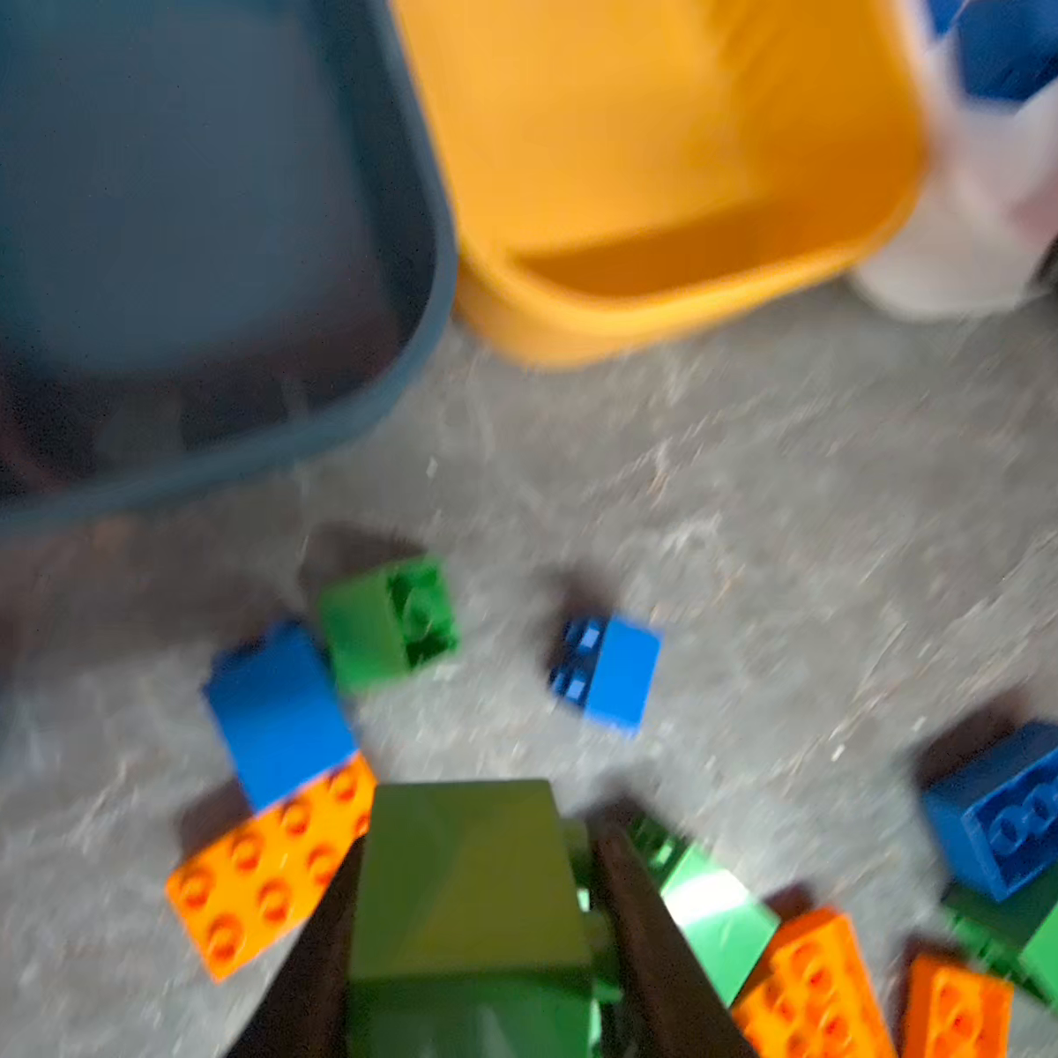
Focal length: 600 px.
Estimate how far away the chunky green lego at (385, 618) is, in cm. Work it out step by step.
Physical size ≈ 3.1 cm
Edges: (371, 572), (404, 675)
Apparent size = √((404 − 371)² + (675 − 572)²) = 108 px
Depth = focal length × physical size / apparent size = 600 × 3.1 / 108 = 17.2 cm
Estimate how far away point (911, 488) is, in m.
0.250
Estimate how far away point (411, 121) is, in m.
0.155
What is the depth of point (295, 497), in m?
0.209
